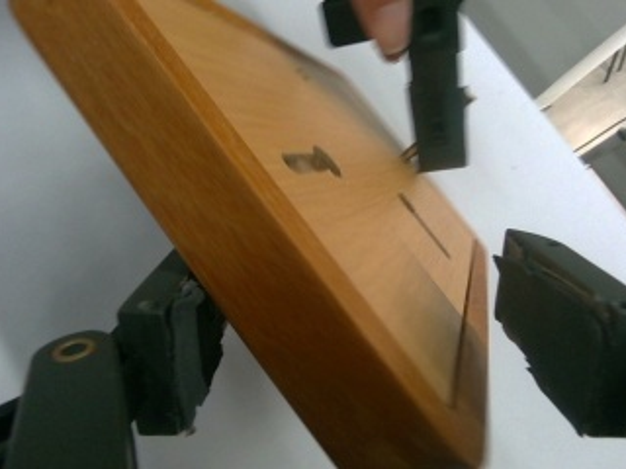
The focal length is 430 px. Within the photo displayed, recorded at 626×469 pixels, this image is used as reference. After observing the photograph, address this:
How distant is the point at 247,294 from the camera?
0.067 metres

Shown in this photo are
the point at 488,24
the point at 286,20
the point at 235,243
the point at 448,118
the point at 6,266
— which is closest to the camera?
the point at 235,243

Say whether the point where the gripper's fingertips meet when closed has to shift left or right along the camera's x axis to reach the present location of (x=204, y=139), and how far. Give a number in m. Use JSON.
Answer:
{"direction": "left", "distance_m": 0.029}

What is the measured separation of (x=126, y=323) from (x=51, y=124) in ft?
0.382

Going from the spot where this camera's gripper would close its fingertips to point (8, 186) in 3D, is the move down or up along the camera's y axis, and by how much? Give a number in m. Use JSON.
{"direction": "up", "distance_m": 0.023}

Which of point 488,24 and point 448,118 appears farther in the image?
point 488,24

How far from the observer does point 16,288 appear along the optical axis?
0.123 metres

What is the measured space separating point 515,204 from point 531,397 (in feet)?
0.461

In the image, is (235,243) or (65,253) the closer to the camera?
(235,243)

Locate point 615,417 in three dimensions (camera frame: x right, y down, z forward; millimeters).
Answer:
(50, 31, 68)

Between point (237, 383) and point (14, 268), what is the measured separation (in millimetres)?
75

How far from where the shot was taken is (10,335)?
0.384ft

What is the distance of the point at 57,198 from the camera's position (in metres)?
0.140

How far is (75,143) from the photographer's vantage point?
15.2 cm

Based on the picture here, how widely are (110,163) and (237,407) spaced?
9.7cm

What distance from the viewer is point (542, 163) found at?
35.0 cm

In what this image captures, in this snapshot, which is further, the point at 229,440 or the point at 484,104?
the point at 484,104

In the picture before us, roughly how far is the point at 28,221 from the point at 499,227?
9.71 inches

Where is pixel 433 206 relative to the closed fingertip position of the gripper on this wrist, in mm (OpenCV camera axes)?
(45, -22, 90)

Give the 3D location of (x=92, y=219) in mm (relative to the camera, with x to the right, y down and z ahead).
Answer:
(-73, -5, 142)

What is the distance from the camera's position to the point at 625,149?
1.486 meters

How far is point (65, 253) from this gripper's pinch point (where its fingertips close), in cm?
9.2

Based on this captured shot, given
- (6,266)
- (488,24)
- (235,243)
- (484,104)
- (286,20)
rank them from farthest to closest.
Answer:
(488,24) > (484,104) > (286,20) > (6,266) > (235,243)

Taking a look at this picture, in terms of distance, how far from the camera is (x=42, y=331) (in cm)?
12.1

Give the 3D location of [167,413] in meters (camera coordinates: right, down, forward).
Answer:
(-0.024, 0.030, 0.071)

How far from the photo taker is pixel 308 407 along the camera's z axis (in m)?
0.067
